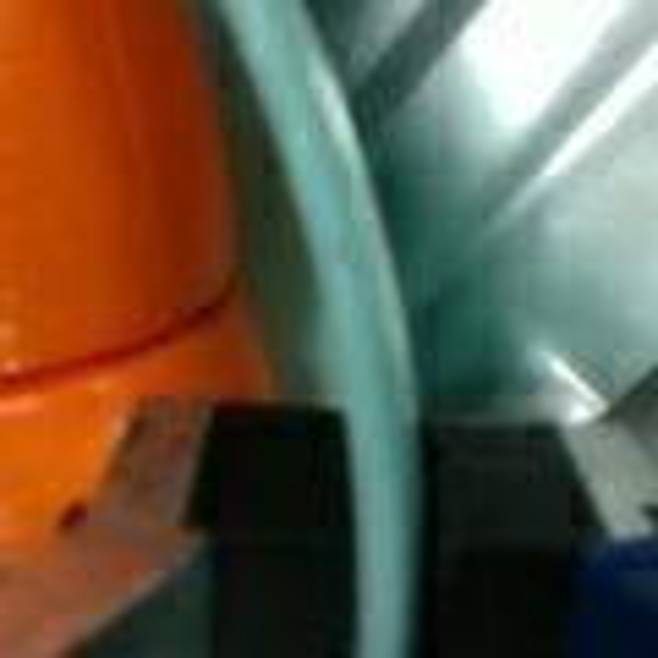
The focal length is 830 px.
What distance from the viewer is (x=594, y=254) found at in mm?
96

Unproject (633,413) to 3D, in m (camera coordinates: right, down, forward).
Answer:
(0.032, 0.007, 0.097)

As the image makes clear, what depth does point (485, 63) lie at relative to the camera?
99mm

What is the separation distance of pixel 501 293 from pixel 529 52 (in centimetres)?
2.8

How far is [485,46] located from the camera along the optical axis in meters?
0.099

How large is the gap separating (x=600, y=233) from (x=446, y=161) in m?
0.021

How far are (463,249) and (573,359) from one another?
1.9 cm

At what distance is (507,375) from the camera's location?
0.335 feet

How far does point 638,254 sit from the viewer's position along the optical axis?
9.4 cm

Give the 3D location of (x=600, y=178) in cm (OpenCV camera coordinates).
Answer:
(2.8, -2.0, 9.4)

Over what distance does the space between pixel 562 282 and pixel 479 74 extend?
0.088 feet

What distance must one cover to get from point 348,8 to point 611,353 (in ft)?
0.175

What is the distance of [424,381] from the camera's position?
0.107 metres

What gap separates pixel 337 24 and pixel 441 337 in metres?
0.041

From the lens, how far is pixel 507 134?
3.90 inches

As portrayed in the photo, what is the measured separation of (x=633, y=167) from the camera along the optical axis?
0.304 feet

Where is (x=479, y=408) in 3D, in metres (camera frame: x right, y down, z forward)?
(0.016, 0.007, 0.104)

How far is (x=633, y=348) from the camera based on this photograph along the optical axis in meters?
0.096
